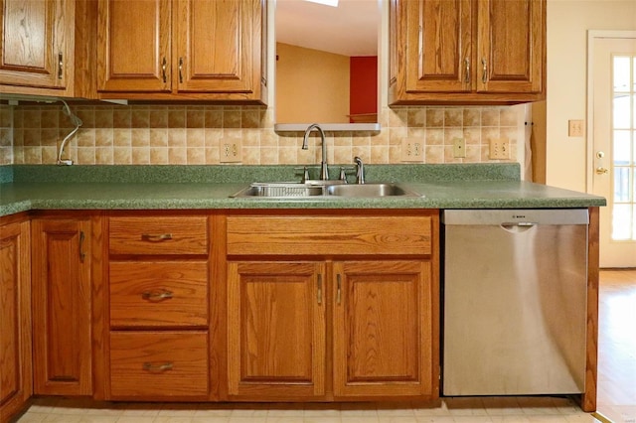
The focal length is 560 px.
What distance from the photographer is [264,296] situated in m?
1.97

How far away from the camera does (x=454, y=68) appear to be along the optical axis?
232cm

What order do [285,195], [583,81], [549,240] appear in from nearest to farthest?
[549,240], [285,195], [583,81]

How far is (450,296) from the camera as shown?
1963mm

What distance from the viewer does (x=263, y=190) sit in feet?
8.21

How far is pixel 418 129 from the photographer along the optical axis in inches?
104

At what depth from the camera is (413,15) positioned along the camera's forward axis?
230cm

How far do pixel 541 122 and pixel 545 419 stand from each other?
9.97ft

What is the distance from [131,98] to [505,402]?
75.5 inches

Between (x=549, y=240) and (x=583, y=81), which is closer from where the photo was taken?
(x=549, y=240)

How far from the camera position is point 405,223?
195cm

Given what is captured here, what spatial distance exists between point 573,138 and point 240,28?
318 cm

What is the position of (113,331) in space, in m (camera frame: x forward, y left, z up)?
(1.98, 0.72, -0.42)

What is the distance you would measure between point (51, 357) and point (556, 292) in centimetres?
180

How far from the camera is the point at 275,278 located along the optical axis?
1966 mm

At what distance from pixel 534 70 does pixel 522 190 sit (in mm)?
521

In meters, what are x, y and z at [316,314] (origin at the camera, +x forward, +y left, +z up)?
(1.97, 0.01, -0.36)

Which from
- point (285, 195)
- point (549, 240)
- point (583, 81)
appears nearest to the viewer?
point (549, 240)

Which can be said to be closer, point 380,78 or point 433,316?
point 433,316

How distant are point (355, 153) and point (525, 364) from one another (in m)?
1.20

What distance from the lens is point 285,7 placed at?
4.88 m

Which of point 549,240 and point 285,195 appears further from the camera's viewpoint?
point 285,195

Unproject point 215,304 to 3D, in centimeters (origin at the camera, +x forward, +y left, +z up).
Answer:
(197, 36, -33)
